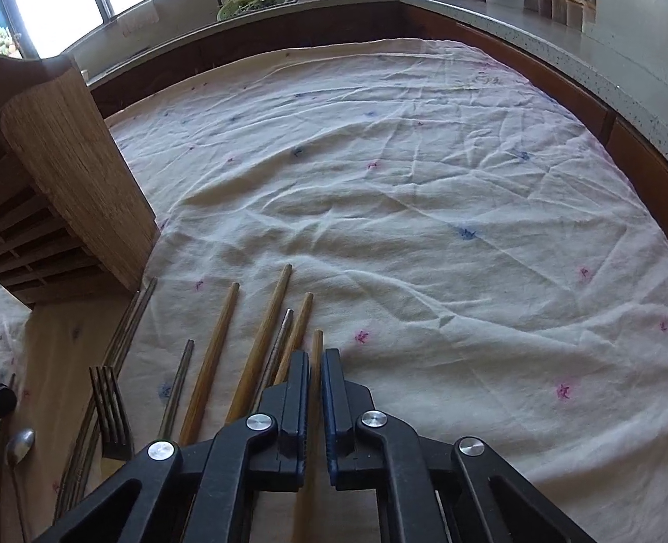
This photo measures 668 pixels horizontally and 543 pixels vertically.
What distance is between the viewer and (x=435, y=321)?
0.131 m

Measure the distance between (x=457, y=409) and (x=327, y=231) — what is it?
11.1 centimetres

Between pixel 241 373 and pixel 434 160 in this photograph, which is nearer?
pixel 241 373

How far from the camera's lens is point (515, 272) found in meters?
0.139

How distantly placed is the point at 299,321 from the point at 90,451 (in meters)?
0.134

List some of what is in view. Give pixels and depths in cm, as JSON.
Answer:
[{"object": "flowered white tablecloth", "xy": [459, 211], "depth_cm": 16.8}]

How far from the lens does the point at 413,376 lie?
0.392 ft

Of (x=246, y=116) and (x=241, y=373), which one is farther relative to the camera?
(x=246, y=116)

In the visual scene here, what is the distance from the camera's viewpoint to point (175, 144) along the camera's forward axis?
0.281 metres

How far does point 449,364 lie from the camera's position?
0.120m

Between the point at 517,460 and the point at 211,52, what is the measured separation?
1.244 m

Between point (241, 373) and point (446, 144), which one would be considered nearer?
point (241, 373)

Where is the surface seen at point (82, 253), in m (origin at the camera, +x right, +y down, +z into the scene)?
(-0.136, -0.011, 0.134)

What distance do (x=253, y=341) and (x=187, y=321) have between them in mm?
41

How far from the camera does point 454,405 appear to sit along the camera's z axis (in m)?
0.109

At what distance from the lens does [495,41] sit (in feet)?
1.261

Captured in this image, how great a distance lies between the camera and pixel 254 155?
0.235 meters

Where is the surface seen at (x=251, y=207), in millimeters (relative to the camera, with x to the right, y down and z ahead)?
(-53, -41, 196)
